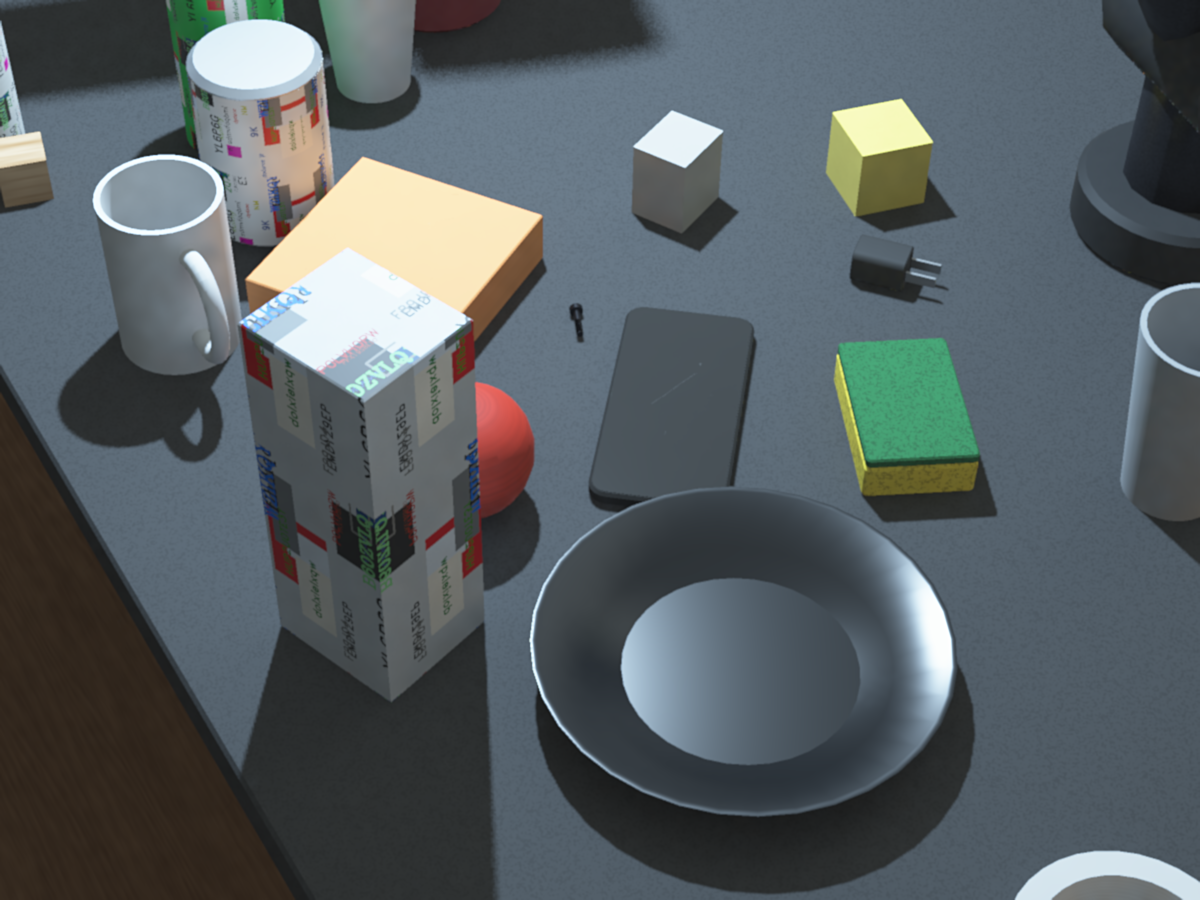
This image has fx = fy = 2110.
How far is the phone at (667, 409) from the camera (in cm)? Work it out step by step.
True size ~ 7.1 cm
Edge pixels: (607, 400), (739, 421)
Apparent size = sqrt((739 - 607)**2 + (421 - 400)**2) = 134 px
Distance from the camera = focal length * true size / apparent size = 2110 * 7.1 / 134 = 111.8 cm
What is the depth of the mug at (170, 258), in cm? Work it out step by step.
True size ~ 11.6 cm
Edge pixels: (150, 157), (193, 372)
Apparent size = sqrt((193 - 150)**2 + (372 - 157)**2) = 219 px
Distance from the camera = focal length * true size / apparent size = 2110 * 11.6 / 219 = 111.8 cm
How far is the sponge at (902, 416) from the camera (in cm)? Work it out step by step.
True size ~ 6.2 cm
Edge pixels: (846, 430), (964, 402)
Apparent size = sqrt((964 - 846)**2 + (430 - 402)**2) = 121 px
Distance from the camera = focal length * true size / apparent size = 2110 * 6.2 / 121 = 108.1 cm
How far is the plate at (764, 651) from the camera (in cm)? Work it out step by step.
True size ~ 19.5 cm
Edge pixels: (532, 651), (955, 651)
Apparent size = 955 - 532 = 423 px
Distance from the camera = focal length * true size / apparent size = 2110 * 19.5 / 423 = 97.3 cm
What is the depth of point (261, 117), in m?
1.140
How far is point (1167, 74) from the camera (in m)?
1.122
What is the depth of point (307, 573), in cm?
95.9
